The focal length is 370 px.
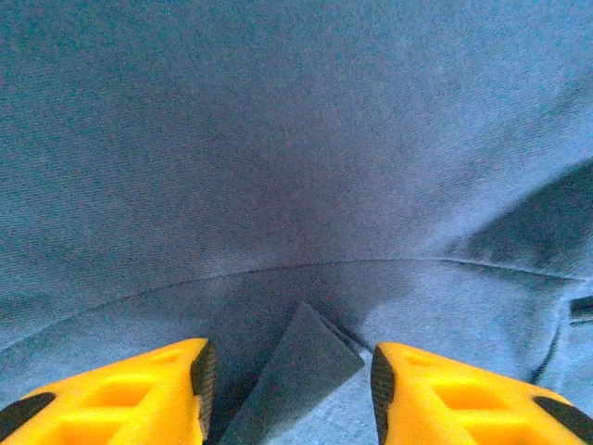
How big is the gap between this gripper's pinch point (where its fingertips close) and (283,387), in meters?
0.011

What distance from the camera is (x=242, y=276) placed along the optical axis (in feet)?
0.352

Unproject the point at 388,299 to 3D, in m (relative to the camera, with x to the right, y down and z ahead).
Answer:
(0.030, 0.023, 0.113)

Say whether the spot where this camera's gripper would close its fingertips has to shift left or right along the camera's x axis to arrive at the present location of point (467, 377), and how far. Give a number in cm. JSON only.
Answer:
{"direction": "right", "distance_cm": 3.4}

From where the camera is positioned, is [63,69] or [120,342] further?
[120,342]

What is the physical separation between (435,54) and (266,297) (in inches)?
3.15

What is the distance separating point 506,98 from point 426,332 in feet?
0.238

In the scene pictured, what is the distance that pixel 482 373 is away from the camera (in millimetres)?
73

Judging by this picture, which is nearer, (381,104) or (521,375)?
(381,104)

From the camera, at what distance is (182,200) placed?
0.327 ft

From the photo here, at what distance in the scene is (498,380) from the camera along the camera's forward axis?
0.070m

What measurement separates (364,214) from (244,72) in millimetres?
50

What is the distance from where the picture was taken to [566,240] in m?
0.100

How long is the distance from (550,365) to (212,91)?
13.8 cm

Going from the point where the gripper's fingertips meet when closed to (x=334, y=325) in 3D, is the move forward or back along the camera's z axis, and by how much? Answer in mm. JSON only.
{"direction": "forward", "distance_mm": 19}

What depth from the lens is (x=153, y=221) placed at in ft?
0.330

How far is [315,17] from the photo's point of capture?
86 mm

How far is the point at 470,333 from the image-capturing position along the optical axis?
0.386ft

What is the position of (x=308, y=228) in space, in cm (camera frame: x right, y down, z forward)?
(0.5, 0.1, 10.6)

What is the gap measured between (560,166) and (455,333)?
0.059m

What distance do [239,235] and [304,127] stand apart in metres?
0.035

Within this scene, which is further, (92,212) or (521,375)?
(521,375)

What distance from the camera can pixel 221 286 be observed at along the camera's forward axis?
0.353 feet

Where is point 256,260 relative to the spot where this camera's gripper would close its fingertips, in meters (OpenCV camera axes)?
(-0.011, -0.024, 0.013)

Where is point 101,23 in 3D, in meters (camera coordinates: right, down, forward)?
(-0.042, -0.045, 0.080)
